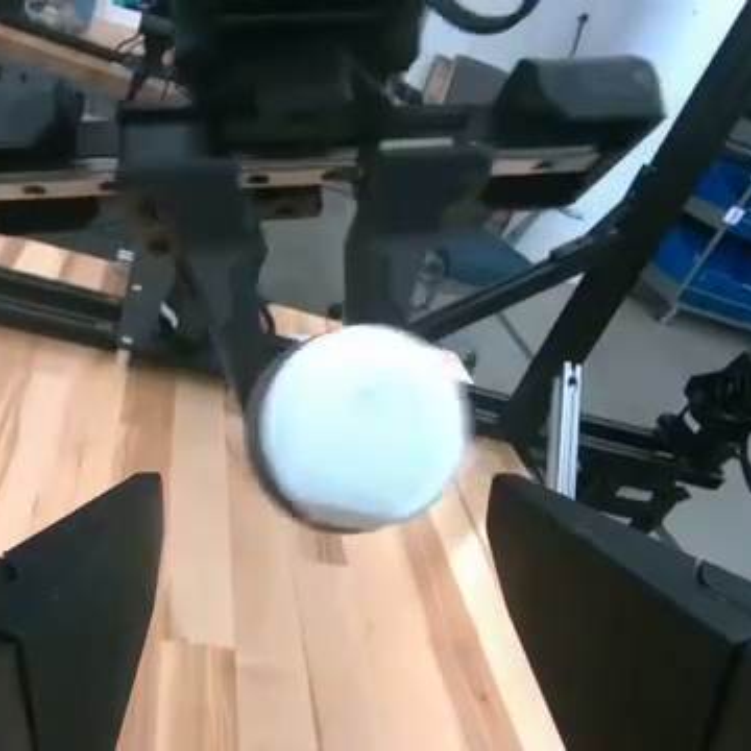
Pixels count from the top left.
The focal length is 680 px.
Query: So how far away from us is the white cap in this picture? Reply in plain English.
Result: Relative to the camera, the white cap sits at a depth of 87 mm.
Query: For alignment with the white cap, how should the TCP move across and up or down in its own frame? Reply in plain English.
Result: The in-plane displacement between the gripper axis and the white cap amounts to 1 mm to the right and 20 mm up.
